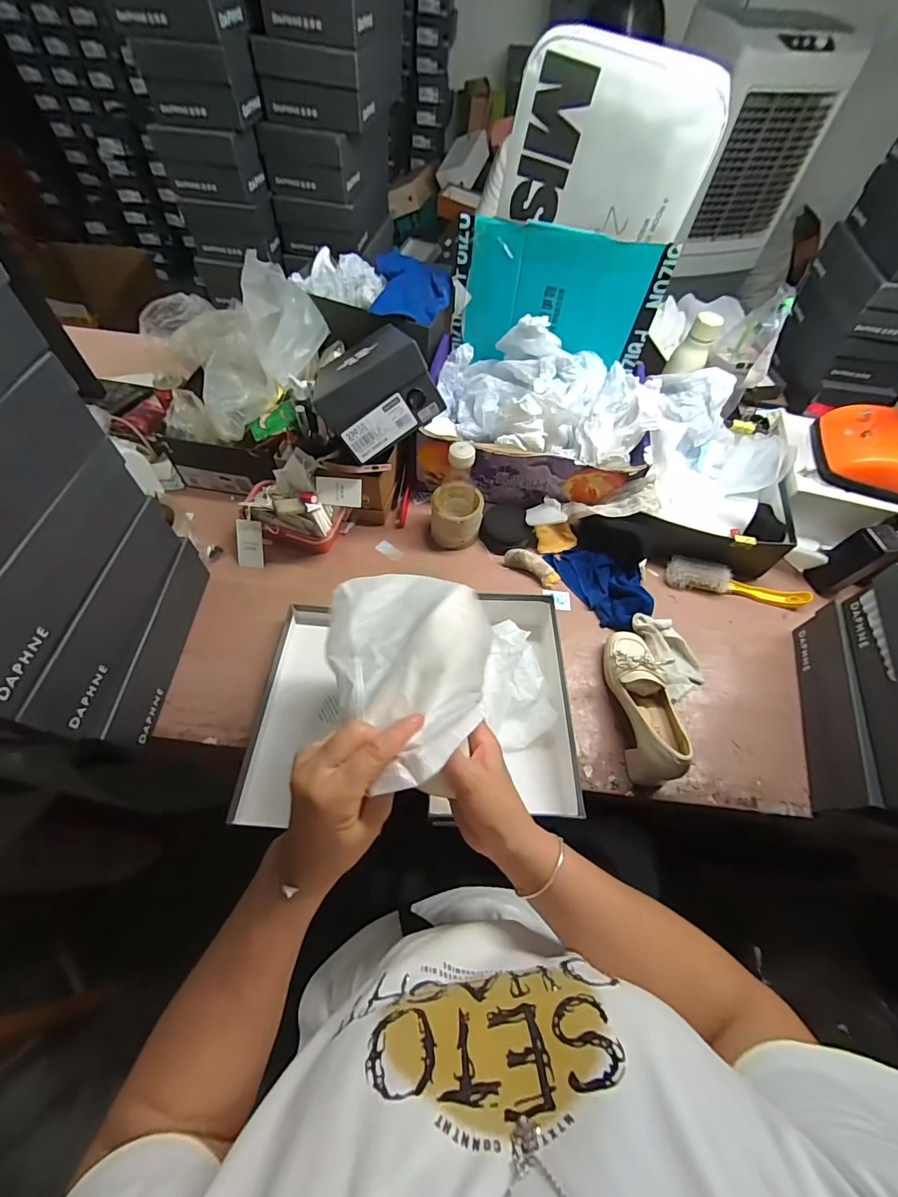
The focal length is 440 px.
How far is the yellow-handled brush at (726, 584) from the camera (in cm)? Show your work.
Opposite edges: (665, 570), (813, 600)
True span across the line of sight ≈ 26.3 cm
Span in the image = √((813 - 665)² + (600 - 570)²) = 151 px
Distance from the camera = focal length × true span / span in the image = 440 × 26.3 / 151 = 76.6 cm
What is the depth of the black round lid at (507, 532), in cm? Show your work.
Opposite edges: (479, 533), (533, 533)
True span across the line of sight ≈ 9.8 cm
Span in the image = 533 - 479 = 54 px
Distance from the camera = focal length × true span / span in the image = 440 × 9.8 / 54 = 79.9 cm
